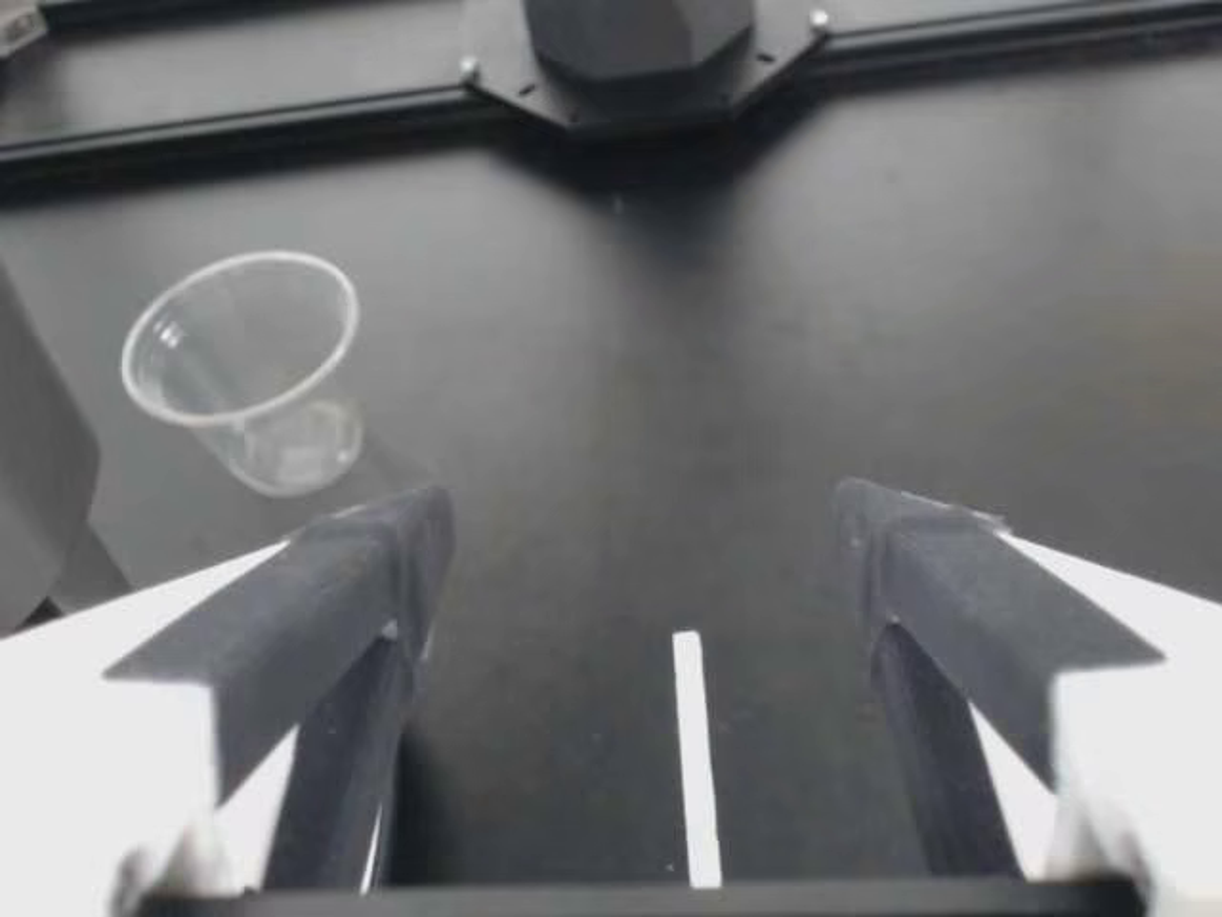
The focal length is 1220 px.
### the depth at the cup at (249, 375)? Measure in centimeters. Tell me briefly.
It's 53.8 cm away.

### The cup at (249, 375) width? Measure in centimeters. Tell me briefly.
Roughly 8.0 cm.

